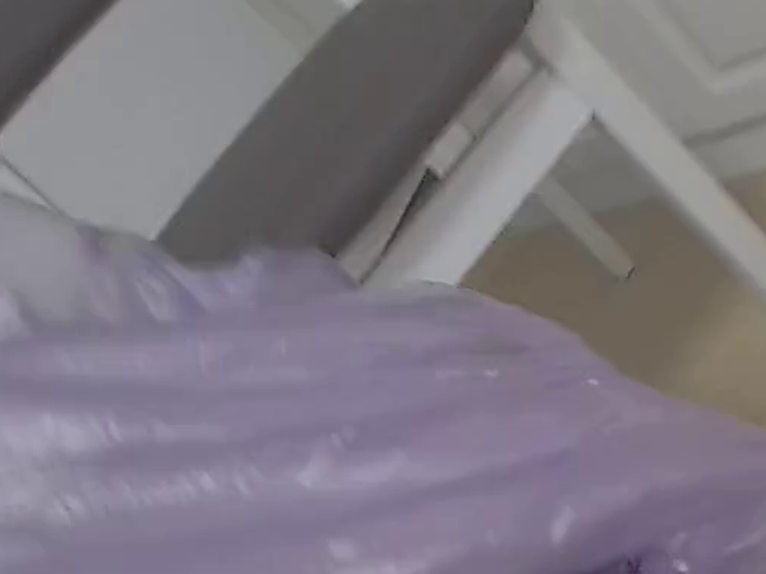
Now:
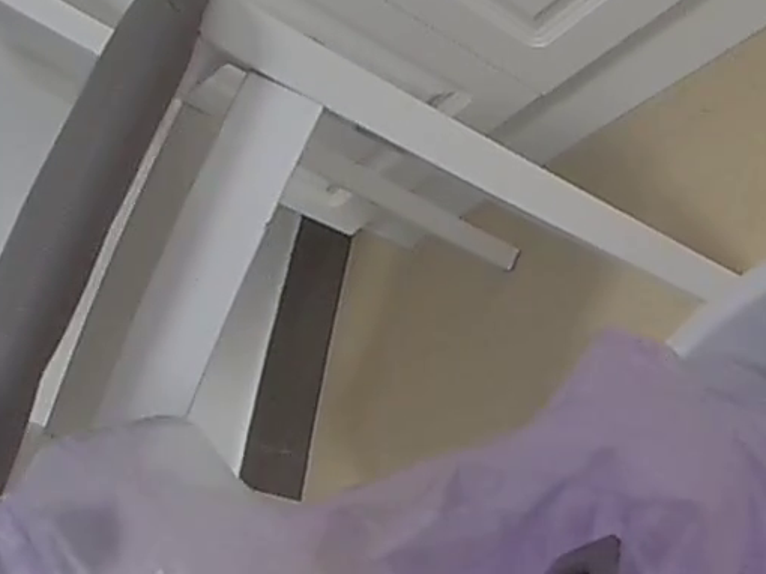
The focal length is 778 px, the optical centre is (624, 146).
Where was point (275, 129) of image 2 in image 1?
[550, 119]
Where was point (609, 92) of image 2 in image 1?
[765, 145]
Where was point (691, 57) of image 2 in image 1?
out of view
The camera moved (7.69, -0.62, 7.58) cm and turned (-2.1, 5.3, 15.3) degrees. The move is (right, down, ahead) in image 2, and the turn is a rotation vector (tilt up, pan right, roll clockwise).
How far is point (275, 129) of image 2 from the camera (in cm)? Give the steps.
Match in image 1: (550, 119)
Lens distortion: too large to triangulate
Depth ≈ 33.9 cm
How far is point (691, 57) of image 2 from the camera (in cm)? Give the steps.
Match in image 1: out of view, so can't triangulate
Depth ≈ 73.6 cm
